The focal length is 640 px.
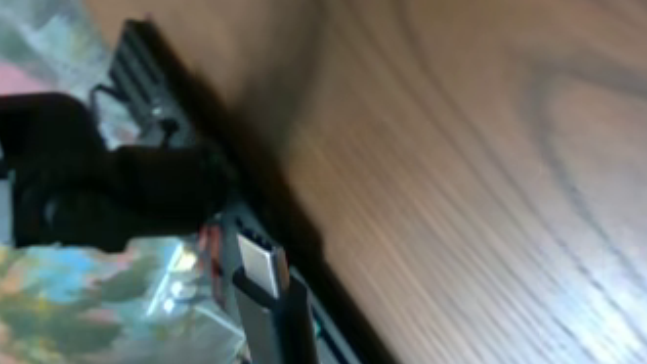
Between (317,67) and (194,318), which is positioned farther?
(194,318)

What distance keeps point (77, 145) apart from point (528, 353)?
10.50 inches

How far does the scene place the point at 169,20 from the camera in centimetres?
54.0

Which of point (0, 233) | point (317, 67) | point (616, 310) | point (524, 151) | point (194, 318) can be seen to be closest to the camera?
point (616, 310)

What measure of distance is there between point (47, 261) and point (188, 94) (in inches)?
35.62

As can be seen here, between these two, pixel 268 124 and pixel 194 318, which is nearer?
pixel 268 124

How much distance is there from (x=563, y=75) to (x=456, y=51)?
59 millimetres

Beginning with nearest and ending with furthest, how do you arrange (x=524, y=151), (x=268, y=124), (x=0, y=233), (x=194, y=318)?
1. (x=524, y=151)
2. (x=0, y=233)
3. (x=268, y=124)
4. (x=194, y=318)

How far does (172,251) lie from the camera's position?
43.5 centimetres

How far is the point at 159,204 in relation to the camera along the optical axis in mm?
404

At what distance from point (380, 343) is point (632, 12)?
20.7 centimetres

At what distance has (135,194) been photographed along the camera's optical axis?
0.395 meters

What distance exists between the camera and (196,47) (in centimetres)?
50.8

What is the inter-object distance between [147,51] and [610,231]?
39.6 cm

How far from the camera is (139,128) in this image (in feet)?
1.682

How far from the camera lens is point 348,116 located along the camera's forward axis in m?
0.383

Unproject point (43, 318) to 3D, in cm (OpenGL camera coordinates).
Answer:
(-61.5, -29.8, -134.0)

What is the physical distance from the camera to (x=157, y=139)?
1.599 ft

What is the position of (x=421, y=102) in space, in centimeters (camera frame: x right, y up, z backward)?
(5.1, 4.2, -34.4)

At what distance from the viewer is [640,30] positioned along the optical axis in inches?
10.43

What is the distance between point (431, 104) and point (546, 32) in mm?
68

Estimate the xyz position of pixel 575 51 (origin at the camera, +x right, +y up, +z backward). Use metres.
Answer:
(0.108, 0.056, -0.284)
